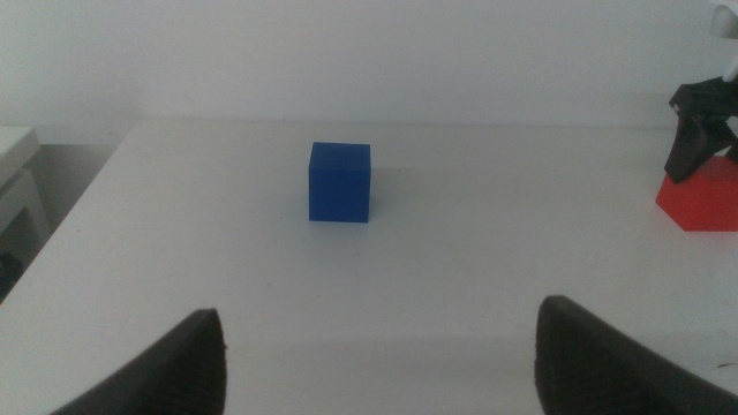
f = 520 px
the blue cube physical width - 0.05 m
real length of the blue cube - 0.07 m
